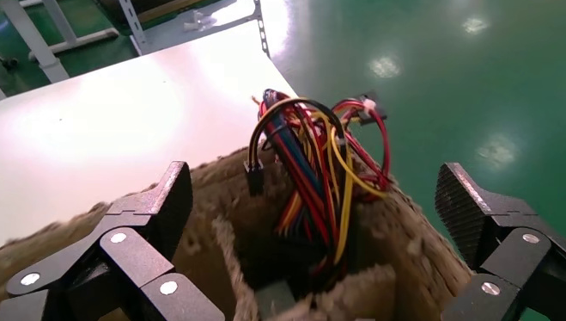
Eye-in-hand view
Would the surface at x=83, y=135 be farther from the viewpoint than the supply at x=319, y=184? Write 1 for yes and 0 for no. 1
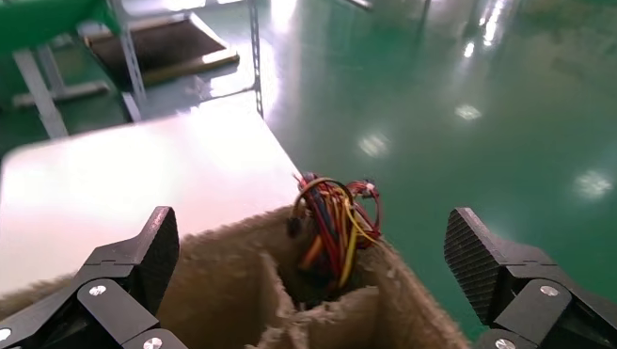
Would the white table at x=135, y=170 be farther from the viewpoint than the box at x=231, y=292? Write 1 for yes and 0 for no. 1
